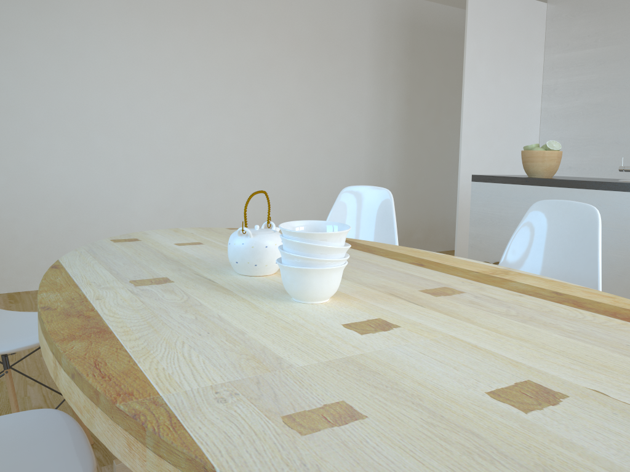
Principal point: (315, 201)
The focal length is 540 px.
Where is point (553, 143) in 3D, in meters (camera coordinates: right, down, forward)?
(1.25, -0.31, 2.86)

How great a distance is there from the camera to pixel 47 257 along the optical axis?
402 cm

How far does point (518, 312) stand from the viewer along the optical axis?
109 cm

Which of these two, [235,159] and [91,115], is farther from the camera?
[235,159]

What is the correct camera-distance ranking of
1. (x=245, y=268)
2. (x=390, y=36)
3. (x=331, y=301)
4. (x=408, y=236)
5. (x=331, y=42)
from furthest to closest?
1. (x=408, y=236)
2. (x=390, y=36)
3. (x=331, y=42)
4. (x=245, y=268)
5. (x=331, y=301)

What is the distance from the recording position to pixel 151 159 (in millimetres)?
4361

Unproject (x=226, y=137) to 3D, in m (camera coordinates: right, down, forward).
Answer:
(-0.76, -0.55, 4.68)

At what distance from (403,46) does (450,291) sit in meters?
4.78

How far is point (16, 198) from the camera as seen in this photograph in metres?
3.88

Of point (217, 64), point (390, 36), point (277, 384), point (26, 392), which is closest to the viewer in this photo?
point (277, 384)

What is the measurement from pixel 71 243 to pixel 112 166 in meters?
0.66

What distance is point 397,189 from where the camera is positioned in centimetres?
575

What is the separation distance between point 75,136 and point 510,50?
3508 millimetres

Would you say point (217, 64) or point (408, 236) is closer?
point (217, 64)

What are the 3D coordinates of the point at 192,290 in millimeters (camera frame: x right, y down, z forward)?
(-270, 196, 1204)

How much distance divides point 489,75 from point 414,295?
11.9ft

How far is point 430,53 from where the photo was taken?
230 inches

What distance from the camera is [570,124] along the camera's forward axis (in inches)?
179

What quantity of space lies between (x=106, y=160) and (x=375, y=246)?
2978 millimetres

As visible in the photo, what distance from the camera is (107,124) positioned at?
416cm

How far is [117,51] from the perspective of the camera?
4.16 m

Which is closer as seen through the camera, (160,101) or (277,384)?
(277,384)

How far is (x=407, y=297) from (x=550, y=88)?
4.11 m
